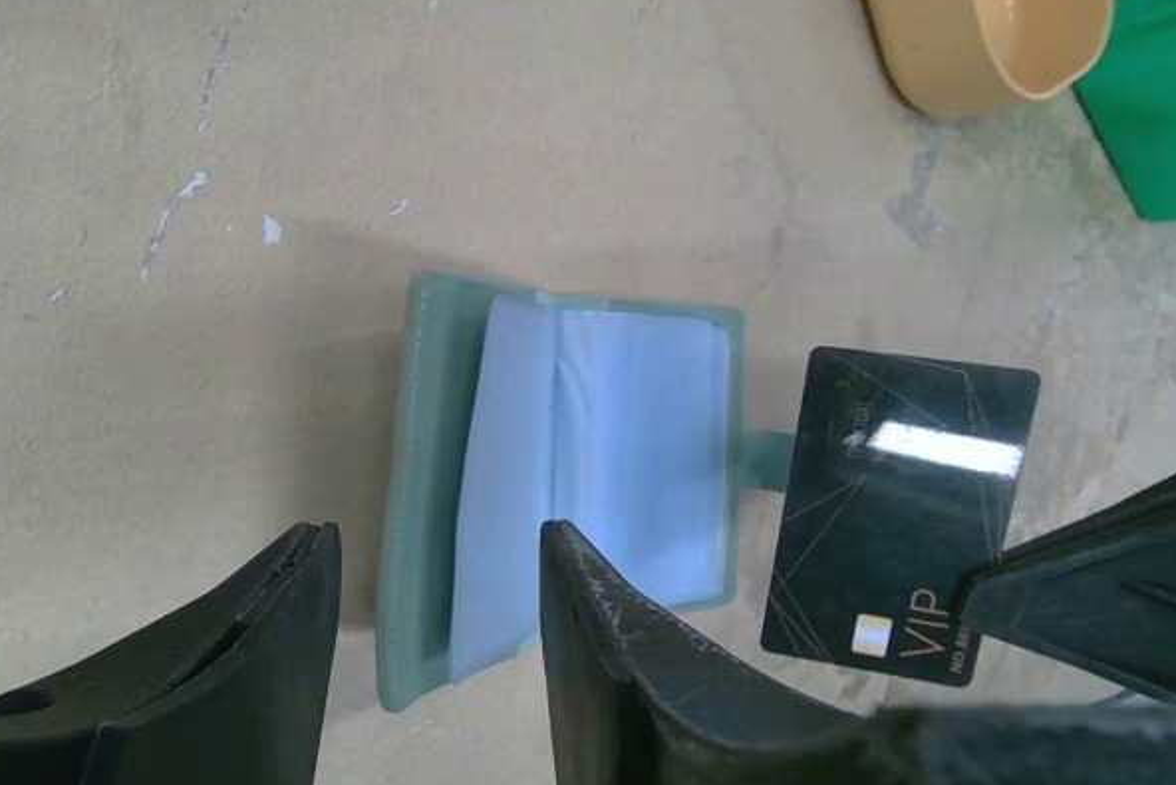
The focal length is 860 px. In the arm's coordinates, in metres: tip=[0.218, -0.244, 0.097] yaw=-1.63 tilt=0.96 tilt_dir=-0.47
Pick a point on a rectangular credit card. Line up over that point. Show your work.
Rectangular credit card: pixel (910, 424)
Where the gripper would land: (286, 498)
Gap right in the picture ≈ 0.132 m
Gap up in the picture ≈ 0.021 m
Picture right, in the arm's axes = (cos(yaw), sin(yaw)) = (cos(-1.63), sin(-1.63)) = (-0.059, -0.998)
Picture up, in the arm's axes = (-sin(yaw), cos(yaw)) = (0.998, -0.059)
Move = gap right × picture right + gap up × picture up = 0.132 × (-0.059, -0.998) + 0.021 × (0.998, -0.059) = (0.013, -0.133) m
Goal = tip + move = (0.218, -0.244) + (0.013, -0.133) = (0.231, -0.377) m
Length of the move = √(0.013² + (-0.133)²) = 0.134 m
Lined up to begin with (within 0.02 m)? 0.134 ≥ 0.02, so no
